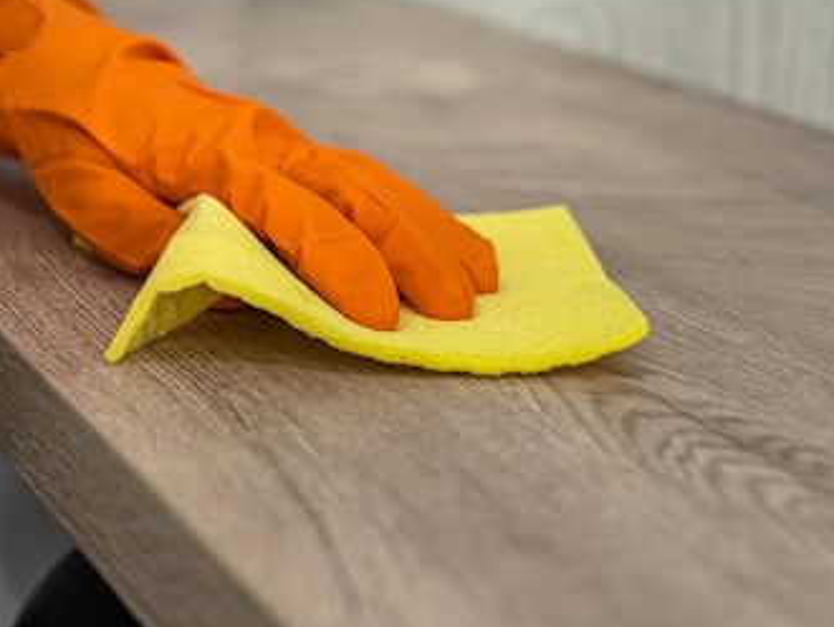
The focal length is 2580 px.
The camera is separated from the yellow microfiber cloth by 76.1 centimetres.
